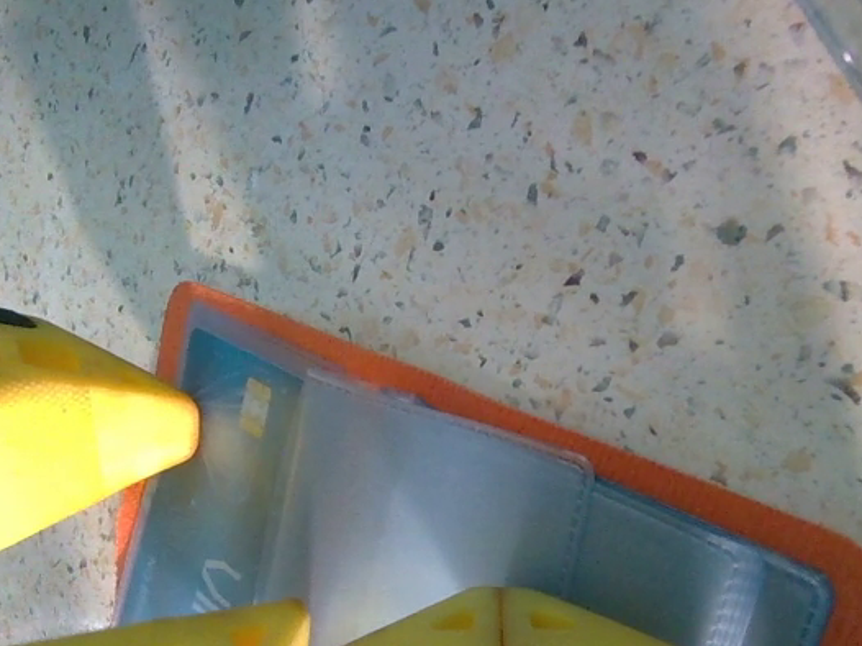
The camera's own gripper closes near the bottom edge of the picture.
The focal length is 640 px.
**fingertips—the grey-blue pocket at [689, 576] distance? (Unit: millimetres)**
About 27 mm

